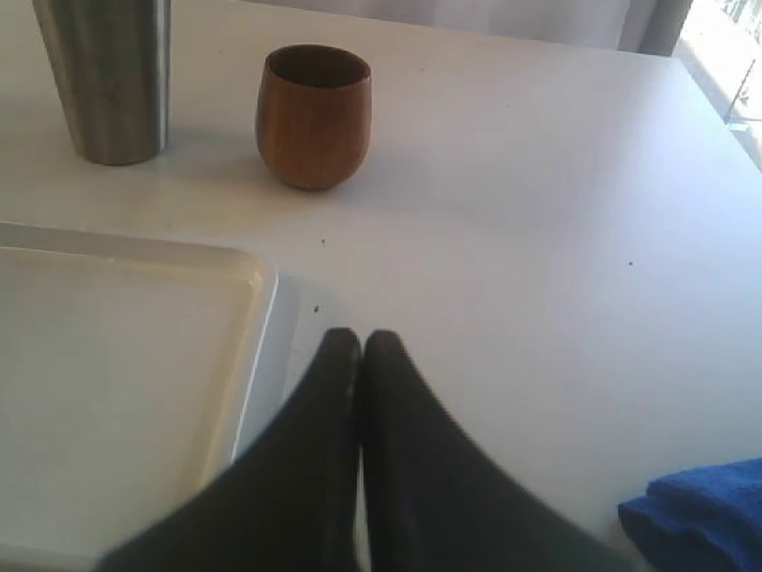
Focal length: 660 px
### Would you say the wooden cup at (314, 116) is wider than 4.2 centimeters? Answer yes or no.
yes

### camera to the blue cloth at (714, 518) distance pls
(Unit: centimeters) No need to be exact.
24 centimeters

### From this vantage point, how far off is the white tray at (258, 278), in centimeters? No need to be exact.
36 centimeters

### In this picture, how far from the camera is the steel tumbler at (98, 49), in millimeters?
382 millimeters

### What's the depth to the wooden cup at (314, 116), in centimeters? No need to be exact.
40 centimeters

